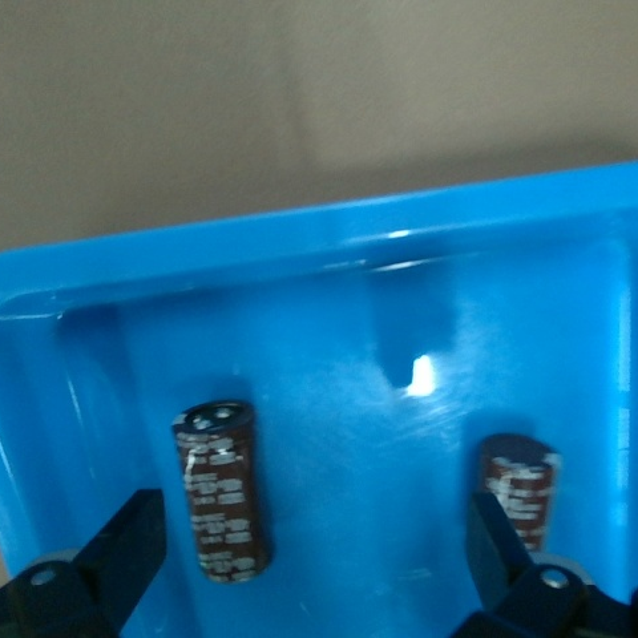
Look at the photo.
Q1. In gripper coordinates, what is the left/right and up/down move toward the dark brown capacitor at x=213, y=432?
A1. 1.4 inches to the left, then 1.0 inches up

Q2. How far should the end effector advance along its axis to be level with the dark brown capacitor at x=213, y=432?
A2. 0.4 inches

